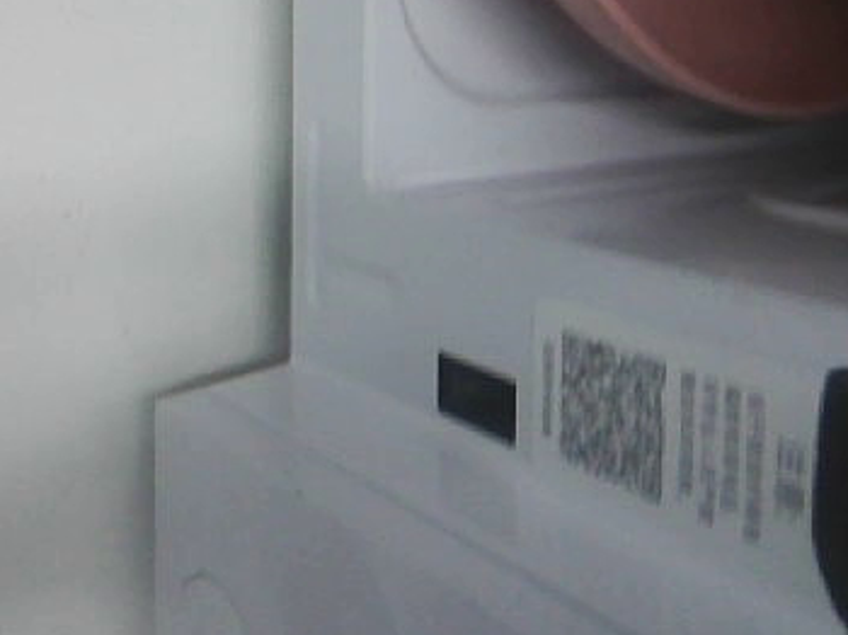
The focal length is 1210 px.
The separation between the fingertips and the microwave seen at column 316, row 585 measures 0.079 meters.
